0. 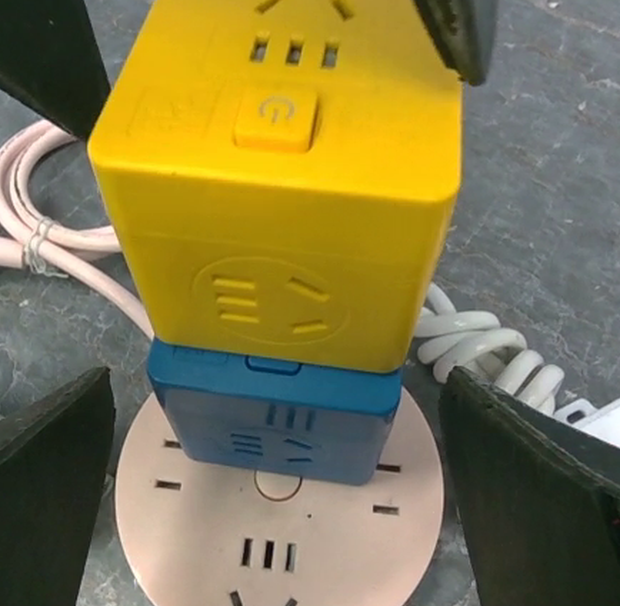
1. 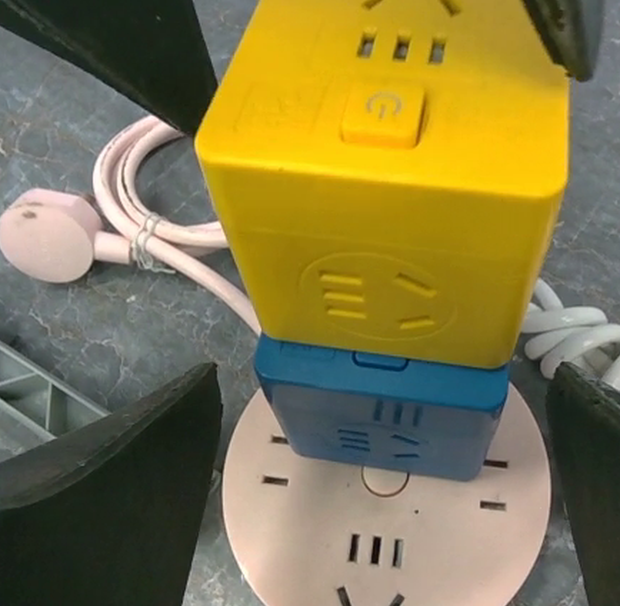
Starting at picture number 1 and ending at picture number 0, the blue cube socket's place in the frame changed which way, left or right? Left
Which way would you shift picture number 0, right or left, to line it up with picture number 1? Right
